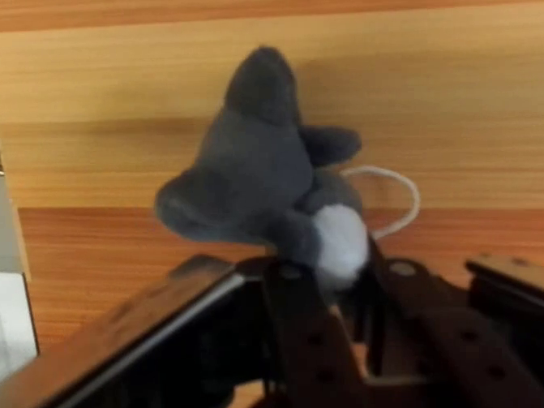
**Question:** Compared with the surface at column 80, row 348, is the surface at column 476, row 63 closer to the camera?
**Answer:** No.

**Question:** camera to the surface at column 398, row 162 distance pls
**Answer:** Approximately 185 millimetres.

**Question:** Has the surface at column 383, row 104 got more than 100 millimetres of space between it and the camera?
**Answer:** Yes.

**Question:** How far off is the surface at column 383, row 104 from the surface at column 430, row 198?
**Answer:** Around 34 millimetres.

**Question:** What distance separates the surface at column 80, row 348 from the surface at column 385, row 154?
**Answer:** About 115 millimetres.

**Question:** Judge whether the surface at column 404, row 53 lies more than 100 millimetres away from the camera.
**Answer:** Yes.

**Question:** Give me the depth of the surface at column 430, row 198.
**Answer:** Somewhere near 189 millimetres.

